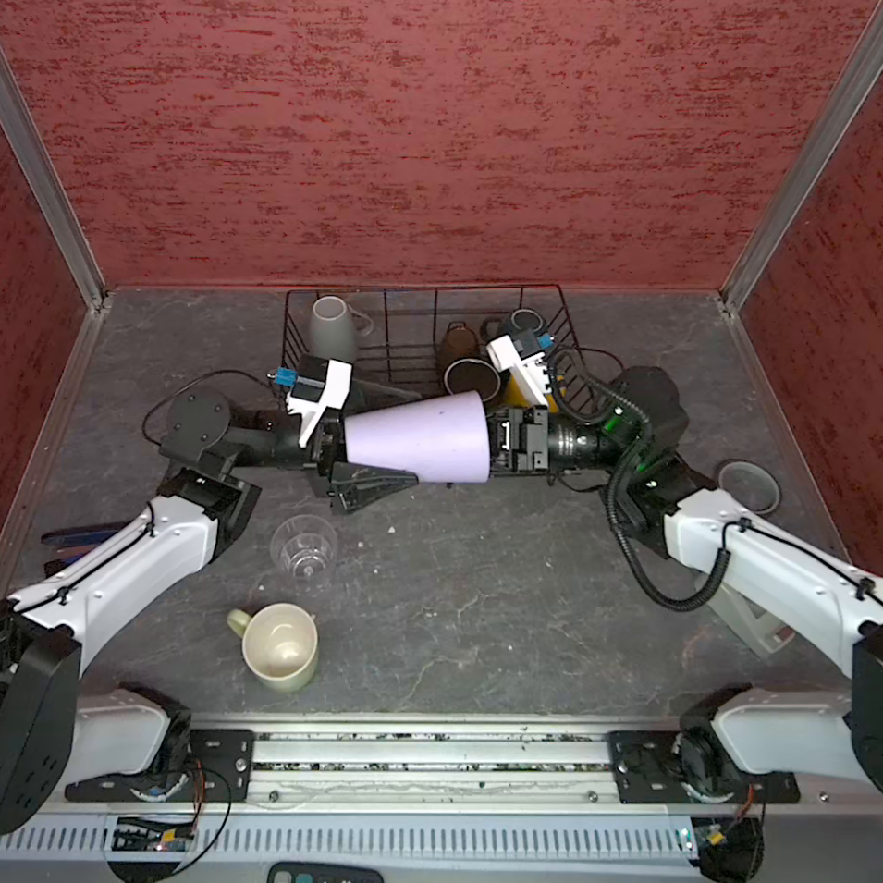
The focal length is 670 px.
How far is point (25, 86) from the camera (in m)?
0.970
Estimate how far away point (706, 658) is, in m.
0.840
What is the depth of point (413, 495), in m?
0.974
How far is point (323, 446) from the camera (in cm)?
62.3
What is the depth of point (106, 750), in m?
0.560
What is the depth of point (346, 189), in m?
1.097
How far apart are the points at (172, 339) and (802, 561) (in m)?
0.971
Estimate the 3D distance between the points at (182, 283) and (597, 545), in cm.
86.7
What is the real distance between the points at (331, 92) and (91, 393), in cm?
61.6
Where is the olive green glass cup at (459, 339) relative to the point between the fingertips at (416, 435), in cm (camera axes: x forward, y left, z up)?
39.6, -8.4, 10.2
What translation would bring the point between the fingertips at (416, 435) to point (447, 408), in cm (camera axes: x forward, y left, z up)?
-2.0, -2.8, 2.8
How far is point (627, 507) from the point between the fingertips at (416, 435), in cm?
20.9
